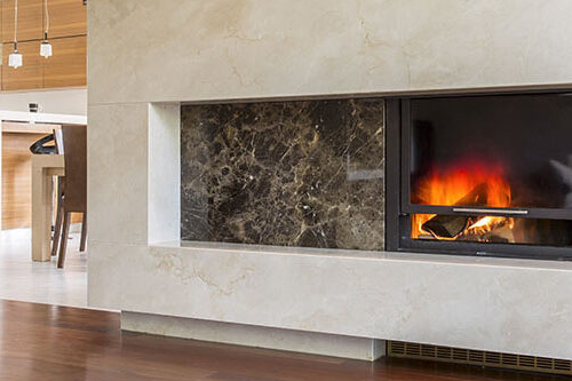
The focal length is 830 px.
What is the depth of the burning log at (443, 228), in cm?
298.4
